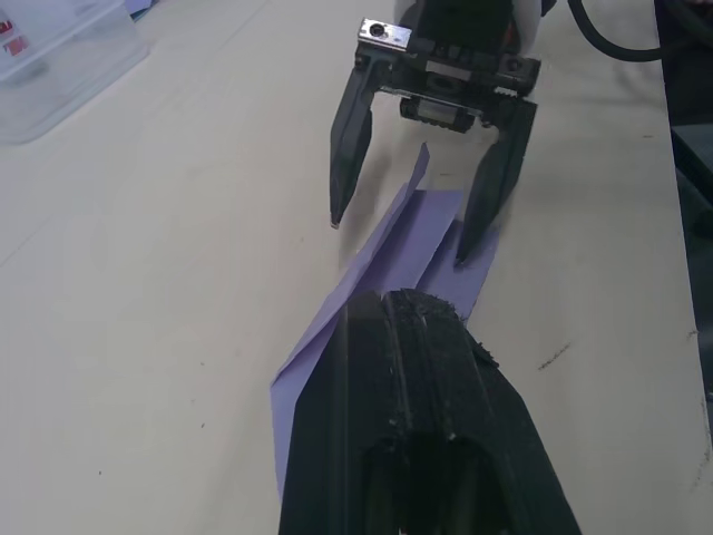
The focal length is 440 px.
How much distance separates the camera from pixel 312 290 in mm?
213

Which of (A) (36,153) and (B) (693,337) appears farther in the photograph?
(A) (36,153)

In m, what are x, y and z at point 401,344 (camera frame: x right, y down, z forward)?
(0.007, 0.012, 0.068)

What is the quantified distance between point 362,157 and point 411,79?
41mm

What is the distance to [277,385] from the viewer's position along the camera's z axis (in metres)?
0.18

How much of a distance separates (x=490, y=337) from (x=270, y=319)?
10.1cm

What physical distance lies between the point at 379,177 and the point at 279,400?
0.445ft

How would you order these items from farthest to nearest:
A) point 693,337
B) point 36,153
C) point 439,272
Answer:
point 36,153, point 439,272, point 693,337

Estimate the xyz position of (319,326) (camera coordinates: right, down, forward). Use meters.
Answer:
(-0.016, 0.025, 0.188)

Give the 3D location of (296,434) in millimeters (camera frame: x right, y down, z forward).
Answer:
(-9, 25, 66)

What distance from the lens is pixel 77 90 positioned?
1.488 ft

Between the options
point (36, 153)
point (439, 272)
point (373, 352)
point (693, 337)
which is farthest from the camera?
point (36, 153)

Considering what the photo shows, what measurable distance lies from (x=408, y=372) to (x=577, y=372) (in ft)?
0.37

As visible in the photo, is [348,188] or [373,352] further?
[348,188]

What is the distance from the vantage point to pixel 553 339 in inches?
6.34

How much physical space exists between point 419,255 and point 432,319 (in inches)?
4.74

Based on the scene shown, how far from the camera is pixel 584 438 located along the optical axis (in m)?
0.14

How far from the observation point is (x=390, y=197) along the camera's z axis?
0.24 m

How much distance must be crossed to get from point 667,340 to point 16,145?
1.947 ft

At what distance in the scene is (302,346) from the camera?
0.610ft

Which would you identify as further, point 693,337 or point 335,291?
point 335,291

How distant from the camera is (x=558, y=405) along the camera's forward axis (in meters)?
0.15

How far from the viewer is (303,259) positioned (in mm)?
229
